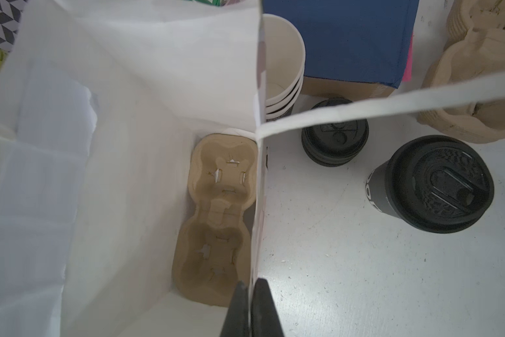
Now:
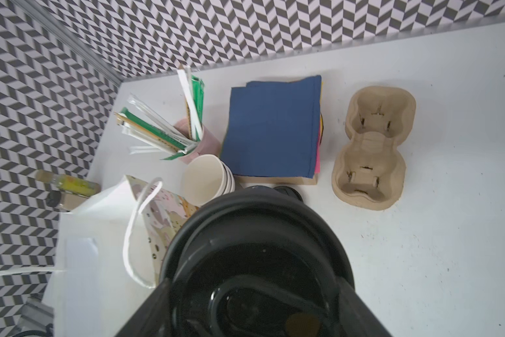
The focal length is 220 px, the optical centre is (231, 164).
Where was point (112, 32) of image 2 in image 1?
out of view
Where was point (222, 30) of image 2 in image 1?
out of view
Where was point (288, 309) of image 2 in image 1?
moved
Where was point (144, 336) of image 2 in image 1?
on the gripper
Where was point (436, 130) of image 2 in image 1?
out of view
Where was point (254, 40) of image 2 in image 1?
out of view
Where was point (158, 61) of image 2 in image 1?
out of view
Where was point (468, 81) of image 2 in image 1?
out of view
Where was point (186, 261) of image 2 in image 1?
moved
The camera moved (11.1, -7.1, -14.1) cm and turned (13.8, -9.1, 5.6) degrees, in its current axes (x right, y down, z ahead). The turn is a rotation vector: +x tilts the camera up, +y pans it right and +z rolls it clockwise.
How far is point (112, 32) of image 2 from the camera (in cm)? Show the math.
In image 1: out of view, so can't triangulate
Depth by eye ≈ 63.3 cm
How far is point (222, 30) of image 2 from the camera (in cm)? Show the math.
In image 1: out of view, so can't triangulate
Depth by eye ≈ 57.2 cm
